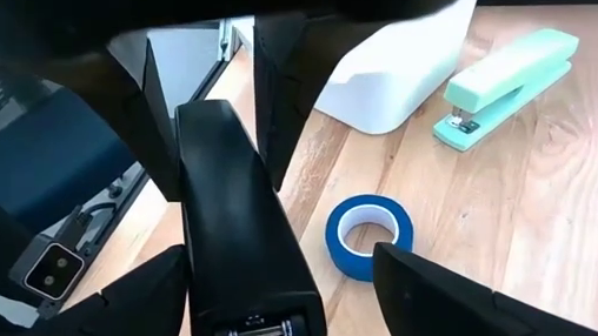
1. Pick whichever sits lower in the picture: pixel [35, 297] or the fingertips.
In the picture, pixel [35, 297] appears lower than the fingertips.
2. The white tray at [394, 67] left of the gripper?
No
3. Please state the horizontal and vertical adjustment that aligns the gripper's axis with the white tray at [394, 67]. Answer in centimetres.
You'd move 10 centimetres right and 4 centimetres up.
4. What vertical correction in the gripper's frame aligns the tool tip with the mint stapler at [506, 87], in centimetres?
It's 3 centimetres up.
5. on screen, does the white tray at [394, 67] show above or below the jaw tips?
In the picture, the white tray at [394, 67] is above the jaw tips.
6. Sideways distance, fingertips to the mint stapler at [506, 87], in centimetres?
For the mint stapler at [506, 87]: 18 centimetres right.
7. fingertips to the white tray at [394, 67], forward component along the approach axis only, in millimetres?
Around 208 millimetres forward.
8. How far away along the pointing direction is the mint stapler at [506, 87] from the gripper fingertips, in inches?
Something like 8 inches.
